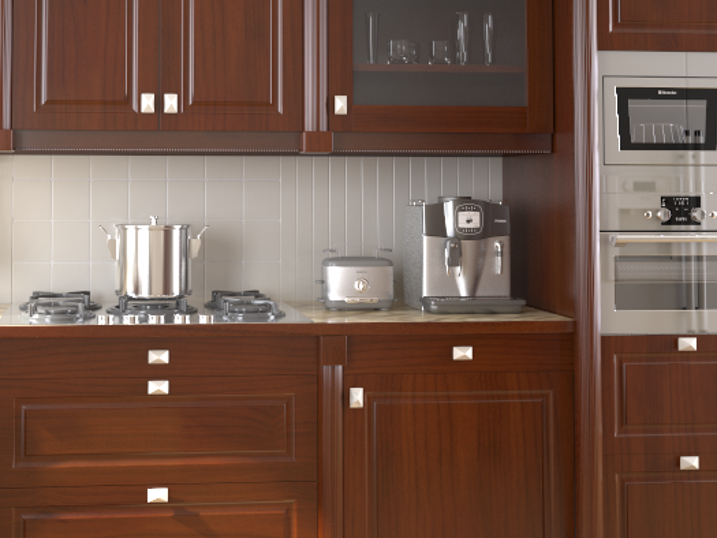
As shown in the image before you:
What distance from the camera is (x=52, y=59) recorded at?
3100 mm

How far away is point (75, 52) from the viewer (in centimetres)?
311

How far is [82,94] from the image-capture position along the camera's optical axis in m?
3.12

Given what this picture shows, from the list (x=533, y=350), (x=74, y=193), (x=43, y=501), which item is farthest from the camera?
(x=74, y=193)

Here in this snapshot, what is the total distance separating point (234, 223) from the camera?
3691 millimetres

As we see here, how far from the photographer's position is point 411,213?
3559mm

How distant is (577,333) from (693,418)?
1.36 feet

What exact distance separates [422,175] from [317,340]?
85 cm

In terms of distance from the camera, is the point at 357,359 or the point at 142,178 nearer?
the point at 357,359

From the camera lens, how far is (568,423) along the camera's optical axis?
10.9 feet

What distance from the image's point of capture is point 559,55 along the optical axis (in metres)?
3.36

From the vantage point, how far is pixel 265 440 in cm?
316

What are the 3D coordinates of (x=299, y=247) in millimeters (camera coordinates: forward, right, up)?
(3737, -182, 66)

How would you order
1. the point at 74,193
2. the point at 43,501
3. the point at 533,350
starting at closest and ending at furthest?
1. the point at 43,501
2. the point at 533,350
3. the point at 74,193

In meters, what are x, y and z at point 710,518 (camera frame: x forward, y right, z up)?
(3.43, 0.93, -0.65)

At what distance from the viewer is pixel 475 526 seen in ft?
10.8

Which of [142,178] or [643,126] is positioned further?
[142,178]

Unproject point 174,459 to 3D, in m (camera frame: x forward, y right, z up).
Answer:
(3.13, -0.47, -0.48)

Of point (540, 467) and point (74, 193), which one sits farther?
point (74, 193)

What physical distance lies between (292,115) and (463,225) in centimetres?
59

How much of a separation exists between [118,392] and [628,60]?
1620 millimetres

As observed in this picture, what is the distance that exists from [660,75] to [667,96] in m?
0.06

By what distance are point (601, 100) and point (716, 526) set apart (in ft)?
3.86
